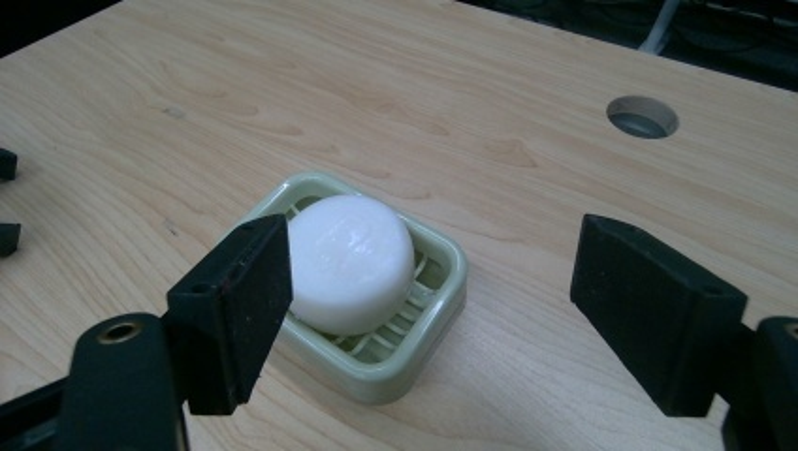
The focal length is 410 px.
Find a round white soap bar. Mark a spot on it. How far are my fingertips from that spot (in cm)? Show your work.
Where the fingertips would meet: at (430, 249), depth ≈ 11.2 cm
Round white soap bar: at (351, 241), depth ≈ 18.7 cm
Forward = object depth − fingertip depth = 18.7 − 11.2 = 7.5 cm
Right of the fingertips ≈ -3.0 cm
Down from the fingertips ≈ 0.1 cm
Distance = √(forward² + right² + down²) = √(7.5² + (-3.0)² + 0.1²) = 8.1 cm
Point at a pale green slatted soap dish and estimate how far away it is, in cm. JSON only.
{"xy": [373, 361], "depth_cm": 18.8}
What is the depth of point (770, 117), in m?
0.292
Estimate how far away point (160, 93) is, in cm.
35.9
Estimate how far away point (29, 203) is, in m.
0.289
